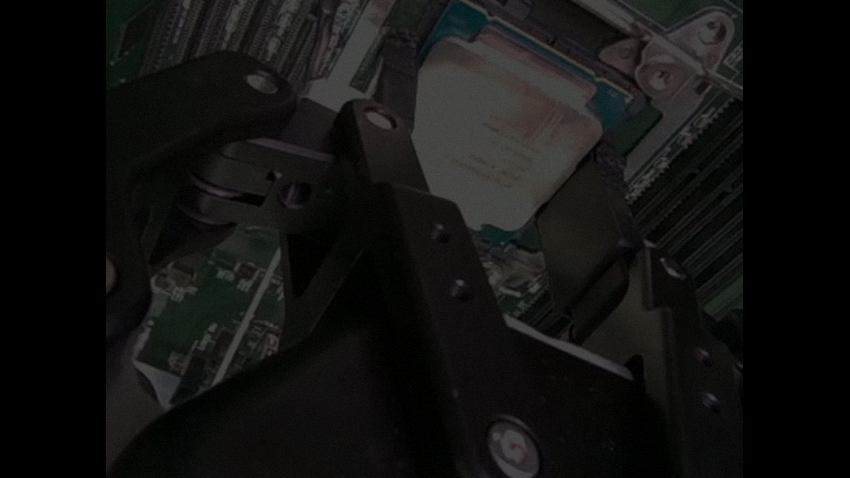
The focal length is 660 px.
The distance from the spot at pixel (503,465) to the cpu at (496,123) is 0.092 m.
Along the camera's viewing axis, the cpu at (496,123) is 0.142 m out.
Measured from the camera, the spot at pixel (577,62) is 0.137 m away.
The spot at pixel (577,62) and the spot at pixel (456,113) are 0.028 m apart.
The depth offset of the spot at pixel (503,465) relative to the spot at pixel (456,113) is -0.079 m.
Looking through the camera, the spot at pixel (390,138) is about 0.103 m away.
